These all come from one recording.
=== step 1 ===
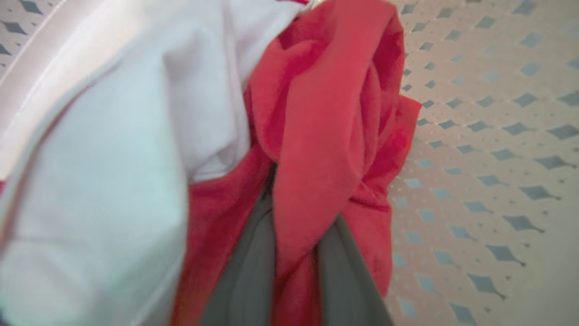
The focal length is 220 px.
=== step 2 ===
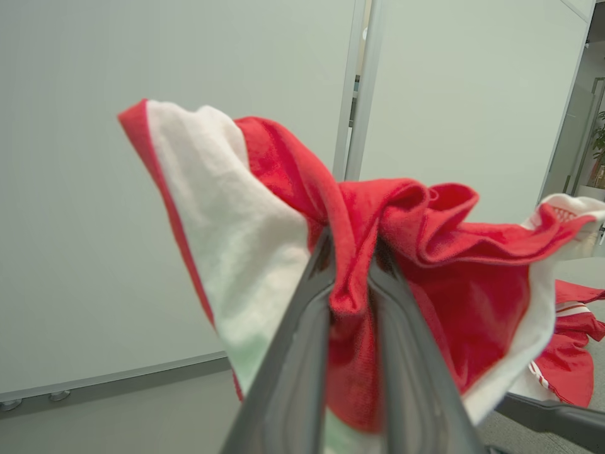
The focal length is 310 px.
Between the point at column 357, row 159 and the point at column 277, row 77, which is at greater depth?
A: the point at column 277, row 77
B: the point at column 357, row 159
B
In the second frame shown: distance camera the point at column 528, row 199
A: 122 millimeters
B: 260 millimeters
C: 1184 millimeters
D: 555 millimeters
C
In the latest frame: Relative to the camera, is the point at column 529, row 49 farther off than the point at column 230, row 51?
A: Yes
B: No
A
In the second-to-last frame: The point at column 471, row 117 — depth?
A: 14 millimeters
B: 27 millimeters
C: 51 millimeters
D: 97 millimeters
D
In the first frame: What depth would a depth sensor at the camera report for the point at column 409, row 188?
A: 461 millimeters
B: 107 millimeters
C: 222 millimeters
B
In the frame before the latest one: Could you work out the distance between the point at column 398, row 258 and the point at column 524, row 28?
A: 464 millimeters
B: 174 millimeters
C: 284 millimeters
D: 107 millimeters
D
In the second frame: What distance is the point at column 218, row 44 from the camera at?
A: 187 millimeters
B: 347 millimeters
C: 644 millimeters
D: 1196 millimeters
C
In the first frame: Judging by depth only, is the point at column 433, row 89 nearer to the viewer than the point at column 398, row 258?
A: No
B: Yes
A
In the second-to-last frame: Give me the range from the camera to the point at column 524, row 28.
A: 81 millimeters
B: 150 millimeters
A
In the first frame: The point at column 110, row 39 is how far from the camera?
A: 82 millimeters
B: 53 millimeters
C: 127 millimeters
C
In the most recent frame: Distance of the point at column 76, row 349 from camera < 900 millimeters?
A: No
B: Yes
B
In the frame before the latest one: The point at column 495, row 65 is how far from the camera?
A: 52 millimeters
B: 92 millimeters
B
